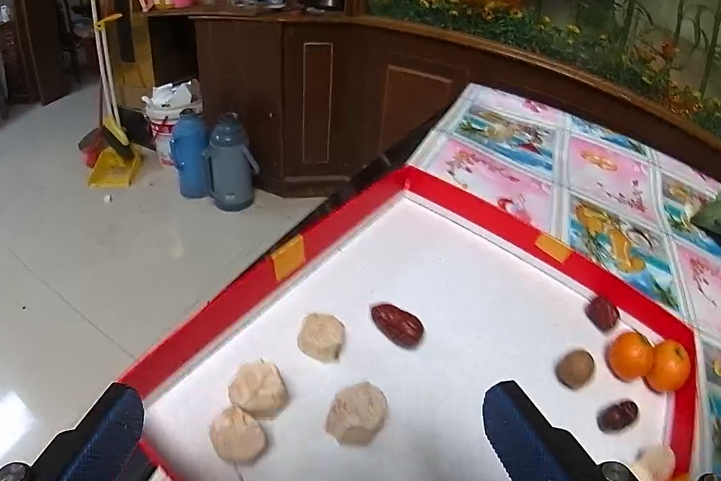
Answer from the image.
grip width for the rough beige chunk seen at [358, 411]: 26 millimetres
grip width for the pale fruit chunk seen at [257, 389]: 28 millimetres
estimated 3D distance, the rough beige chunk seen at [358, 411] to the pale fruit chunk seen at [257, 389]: 48 millimetres
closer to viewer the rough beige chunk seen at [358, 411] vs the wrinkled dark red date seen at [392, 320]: the rough beige chunk
